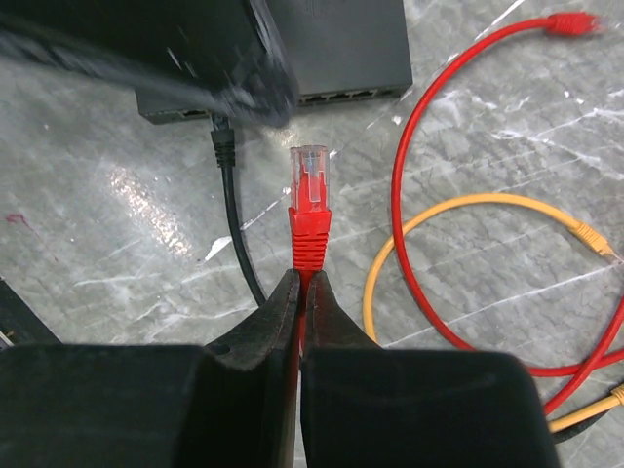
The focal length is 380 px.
Pick the nearer of point 254,335 and point 81,300.
point 254,335
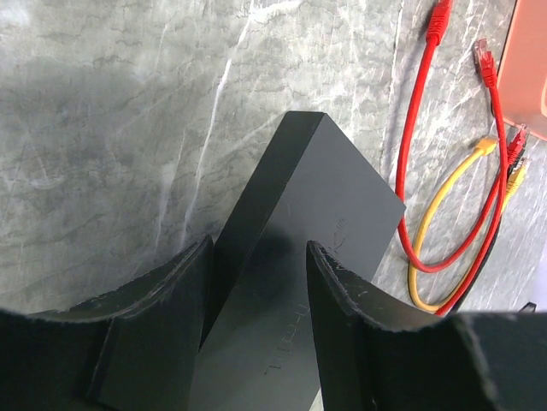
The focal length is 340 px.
Pick the nearer of point 381,299 and point 282,347.
point 381,299
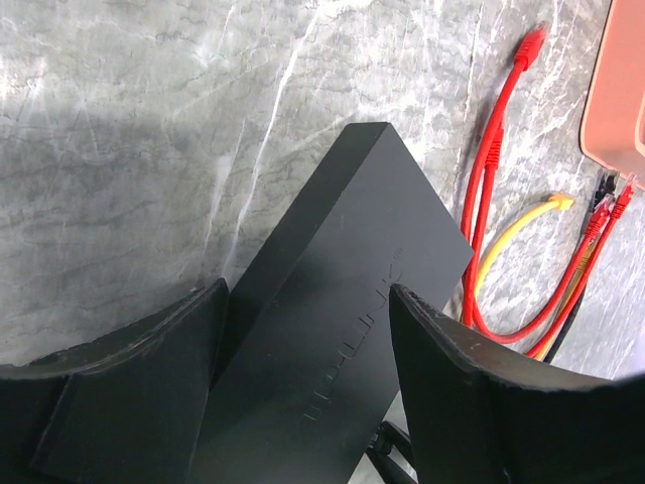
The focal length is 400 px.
Pick the nearer of point 275,190 and point 68,151.
point 68,151
